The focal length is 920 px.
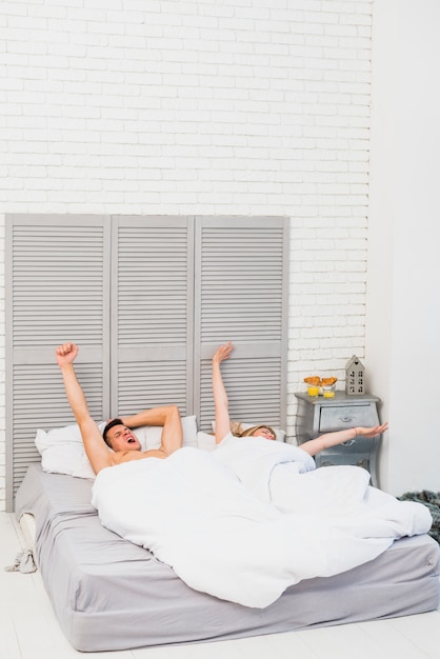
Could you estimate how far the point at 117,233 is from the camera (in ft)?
17.5

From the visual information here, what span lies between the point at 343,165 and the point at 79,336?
77.6 inches

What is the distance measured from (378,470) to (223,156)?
7.00 ft

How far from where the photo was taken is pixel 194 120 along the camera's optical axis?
214 inches

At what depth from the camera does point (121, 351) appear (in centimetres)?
539

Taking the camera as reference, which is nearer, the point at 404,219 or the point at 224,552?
the point at 224,552

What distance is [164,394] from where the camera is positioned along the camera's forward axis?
5496 millimetres

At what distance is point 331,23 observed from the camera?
5.66 m

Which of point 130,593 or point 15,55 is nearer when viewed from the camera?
point 130,593

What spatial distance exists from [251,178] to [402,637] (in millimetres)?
2960

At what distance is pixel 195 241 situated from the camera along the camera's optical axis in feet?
18.0

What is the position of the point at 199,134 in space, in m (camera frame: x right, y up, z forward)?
(-0.12, 1.16, 5.45)

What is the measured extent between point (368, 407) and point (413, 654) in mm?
2248

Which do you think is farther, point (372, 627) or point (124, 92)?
point (124, 92)

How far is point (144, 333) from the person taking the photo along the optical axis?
5.43 meters

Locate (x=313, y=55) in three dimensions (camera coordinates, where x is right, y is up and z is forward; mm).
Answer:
(574, 1691, 5645)

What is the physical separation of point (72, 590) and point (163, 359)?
7.16 ft

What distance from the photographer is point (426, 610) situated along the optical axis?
12.7 feet

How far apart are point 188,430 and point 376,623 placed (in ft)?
6.49

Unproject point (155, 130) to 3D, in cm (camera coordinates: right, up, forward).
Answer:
(-38, 117, 537)

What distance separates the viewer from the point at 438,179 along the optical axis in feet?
17.9
